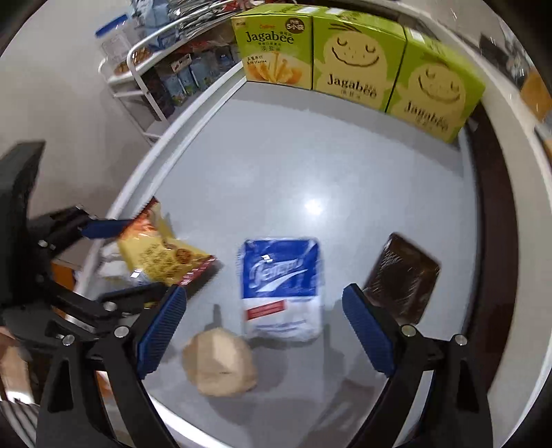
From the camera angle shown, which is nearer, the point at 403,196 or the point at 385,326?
the point at 385,326

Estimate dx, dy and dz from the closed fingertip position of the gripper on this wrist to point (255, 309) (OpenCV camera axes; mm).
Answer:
(-8, 13, 1)

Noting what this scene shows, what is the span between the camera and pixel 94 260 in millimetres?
174

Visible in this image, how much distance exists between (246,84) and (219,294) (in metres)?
0.288

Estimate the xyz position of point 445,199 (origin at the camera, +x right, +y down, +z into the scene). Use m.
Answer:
(0.194, -0.036, 0.165)

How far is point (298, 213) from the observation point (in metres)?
0.181

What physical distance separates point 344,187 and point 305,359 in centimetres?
15.2

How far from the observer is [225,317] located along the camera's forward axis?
159 mm

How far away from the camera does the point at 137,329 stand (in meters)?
0.068

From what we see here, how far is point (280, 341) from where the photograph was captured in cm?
14.7

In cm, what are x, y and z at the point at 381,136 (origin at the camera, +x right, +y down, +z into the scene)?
(13.4, -11.0, 20.0)

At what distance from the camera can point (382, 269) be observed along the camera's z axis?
0.137 meters

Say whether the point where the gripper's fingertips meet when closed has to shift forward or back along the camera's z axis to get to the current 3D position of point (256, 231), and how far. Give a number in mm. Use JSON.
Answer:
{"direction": "forward", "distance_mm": 51}

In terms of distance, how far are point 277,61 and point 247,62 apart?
48 millimetres

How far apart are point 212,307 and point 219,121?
215mm

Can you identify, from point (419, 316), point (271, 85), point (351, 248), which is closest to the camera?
point (419, 316)

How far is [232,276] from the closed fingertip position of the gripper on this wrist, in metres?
0.050

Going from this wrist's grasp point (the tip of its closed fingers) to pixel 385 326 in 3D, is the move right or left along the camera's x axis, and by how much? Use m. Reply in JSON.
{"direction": "right", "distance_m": 0.048}

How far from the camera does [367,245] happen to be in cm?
16.4

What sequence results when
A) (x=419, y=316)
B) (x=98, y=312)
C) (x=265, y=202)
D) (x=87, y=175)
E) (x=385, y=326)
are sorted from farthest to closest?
(x=87, y=175) → (x=265, y=202) → (x=419, y=316) → (x=98, y=312) → (x=385, y=326)

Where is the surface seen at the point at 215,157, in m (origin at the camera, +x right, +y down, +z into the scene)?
(-0.054, -0.081, 0.216)

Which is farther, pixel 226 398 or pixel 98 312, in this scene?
pixel 226 398

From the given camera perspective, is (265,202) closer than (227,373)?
No

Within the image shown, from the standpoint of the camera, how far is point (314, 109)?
225mm

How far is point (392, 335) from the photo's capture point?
0.065 m

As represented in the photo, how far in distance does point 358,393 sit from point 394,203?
0.171m

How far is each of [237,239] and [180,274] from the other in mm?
56
